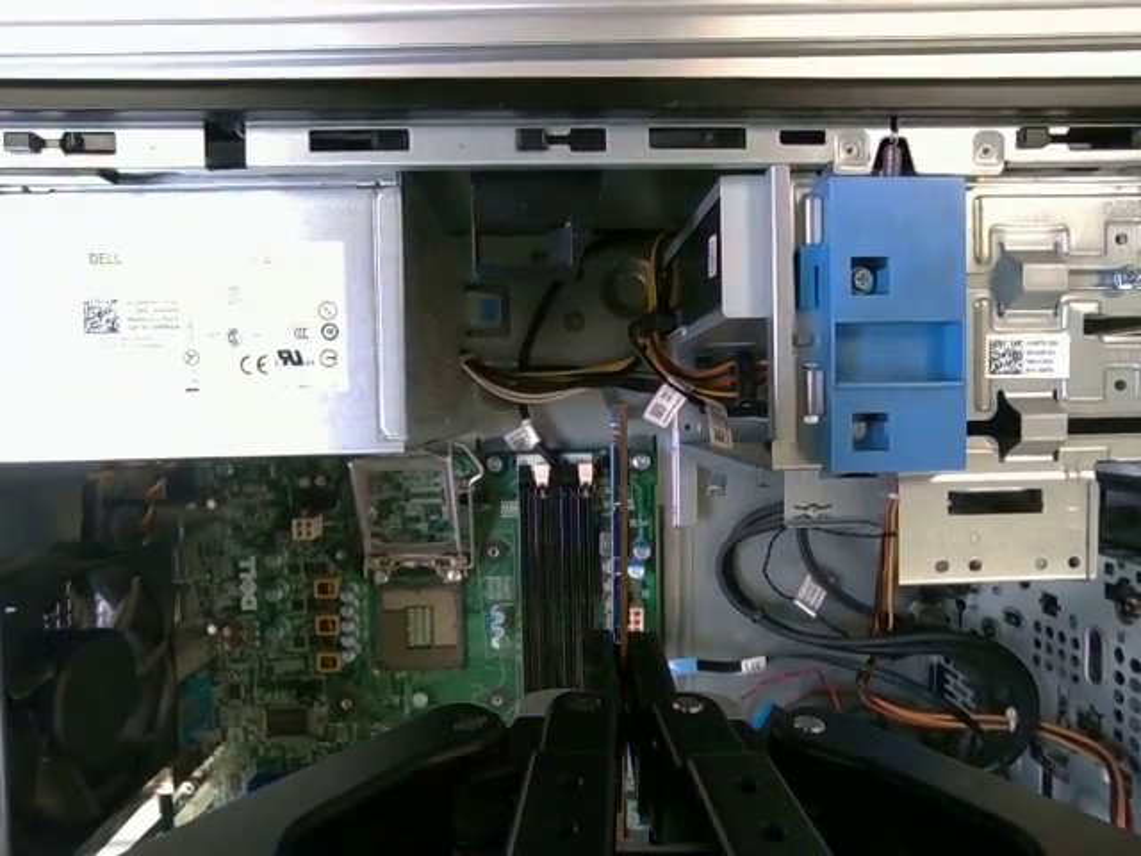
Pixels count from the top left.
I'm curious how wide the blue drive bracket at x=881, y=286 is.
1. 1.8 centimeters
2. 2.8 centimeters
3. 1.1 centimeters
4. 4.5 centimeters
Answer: 4. 4.5 centimeters
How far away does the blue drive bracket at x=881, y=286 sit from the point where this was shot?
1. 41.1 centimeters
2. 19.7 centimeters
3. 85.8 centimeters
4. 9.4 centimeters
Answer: 2. 19.7 centimeters
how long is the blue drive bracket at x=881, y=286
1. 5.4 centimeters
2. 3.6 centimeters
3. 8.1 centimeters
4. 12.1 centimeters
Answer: 3. 8.1 centimeters
